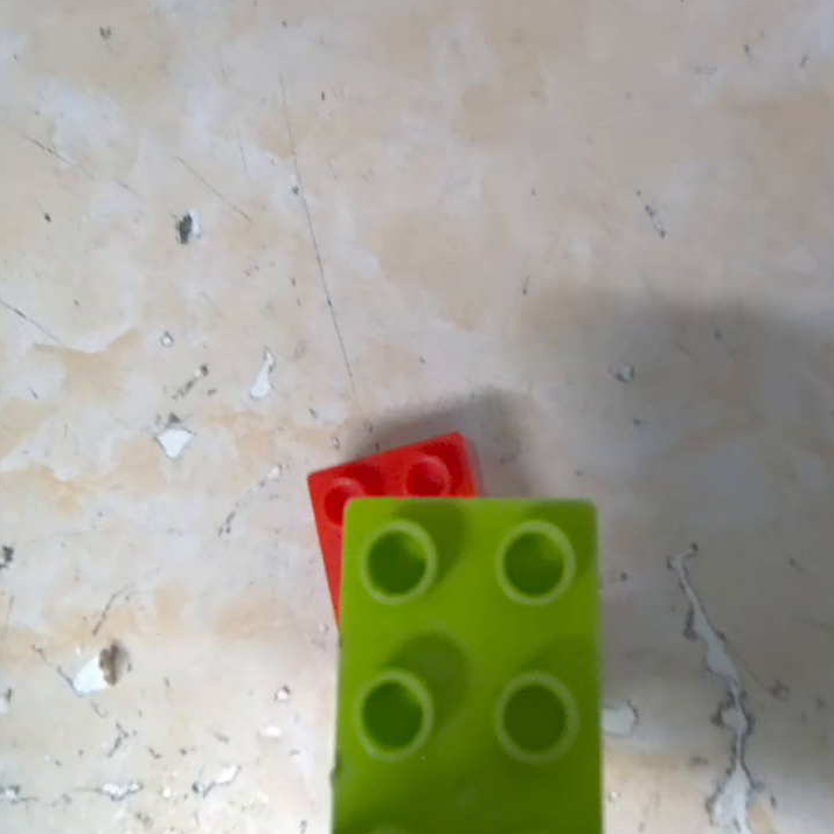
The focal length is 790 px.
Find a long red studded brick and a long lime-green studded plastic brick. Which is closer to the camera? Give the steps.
Long red studded brick: at (387, 474), depth: about 15.4 cm
Long lime-green studded plastic brick: at (472, 723), depth: about 8.7 cm
Comparison: 8.7 < 15.4
Answer: long lime-green studded plastic brick
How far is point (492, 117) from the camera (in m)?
0.171
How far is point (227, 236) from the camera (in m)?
0.178
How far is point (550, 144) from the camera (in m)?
0.168
